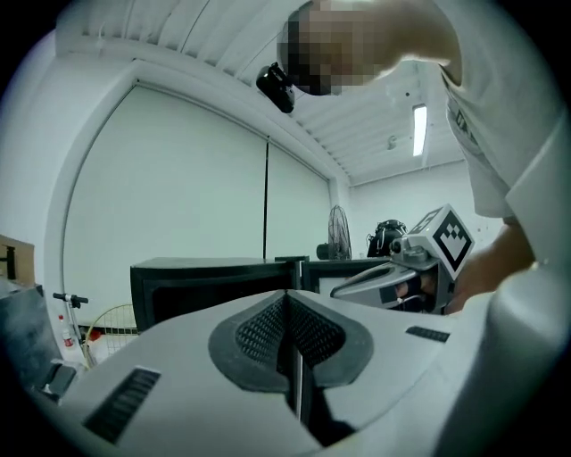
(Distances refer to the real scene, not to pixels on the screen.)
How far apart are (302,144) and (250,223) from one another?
128.6 centimetres

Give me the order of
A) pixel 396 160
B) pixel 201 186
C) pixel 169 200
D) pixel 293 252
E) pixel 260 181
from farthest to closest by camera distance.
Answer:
pixel 396 160, pixel 293 252, pixel 260 181, pixel 201 186, pixel 169 200

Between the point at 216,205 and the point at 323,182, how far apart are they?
6.338 feet

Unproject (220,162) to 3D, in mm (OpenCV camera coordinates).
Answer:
(-578, -593, 1074)

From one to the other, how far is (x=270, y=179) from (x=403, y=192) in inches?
105.32

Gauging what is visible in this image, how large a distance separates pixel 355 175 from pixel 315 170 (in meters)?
1.207

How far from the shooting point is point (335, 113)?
134.9 centimetres

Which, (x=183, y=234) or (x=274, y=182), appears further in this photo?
(x=274, y=182)

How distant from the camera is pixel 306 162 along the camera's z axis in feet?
6.443

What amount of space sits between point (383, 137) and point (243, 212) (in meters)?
2.353

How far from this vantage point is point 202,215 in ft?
3.119

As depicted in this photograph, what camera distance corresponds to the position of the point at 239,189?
119.4cm

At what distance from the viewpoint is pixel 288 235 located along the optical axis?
157.8cm

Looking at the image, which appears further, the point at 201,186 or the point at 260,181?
the point at 260,181

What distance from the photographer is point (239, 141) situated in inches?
47.79

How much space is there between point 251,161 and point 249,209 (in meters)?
0.526

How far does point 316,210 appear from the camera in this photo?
2.067 metres

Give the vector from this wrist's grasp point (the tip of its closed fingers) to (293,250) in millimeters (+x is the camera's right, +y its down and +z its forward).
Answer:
(86, 207, 1499)

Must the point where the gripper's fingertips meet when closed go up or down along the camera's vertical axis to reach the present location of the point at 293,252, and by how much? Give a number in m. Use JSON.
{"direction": "down", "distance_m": 0.231}

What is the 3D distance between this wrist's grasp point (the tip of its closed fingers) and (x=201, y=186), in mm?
1151

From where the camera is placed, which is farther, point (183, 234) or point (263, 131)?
point (263, 131)

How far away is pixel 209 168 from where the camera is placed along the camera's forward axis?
1.000 m

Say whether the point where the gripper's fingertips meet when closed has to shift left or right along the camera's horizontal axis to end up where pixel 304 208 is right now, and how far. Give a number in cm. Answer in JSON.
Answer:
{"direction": "right", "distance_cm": 26.2}

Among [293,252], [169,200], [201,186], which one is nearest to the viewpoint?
[169,200]

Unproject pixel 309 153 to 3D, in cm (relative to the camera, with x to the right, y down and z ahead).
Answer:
(34.6, -108.8, 179.5)

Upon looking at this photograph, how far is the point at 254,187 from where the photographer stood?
1.311m

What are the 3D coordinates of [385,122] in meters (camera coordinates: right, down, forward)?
(1.406, -1.487, 1.329)
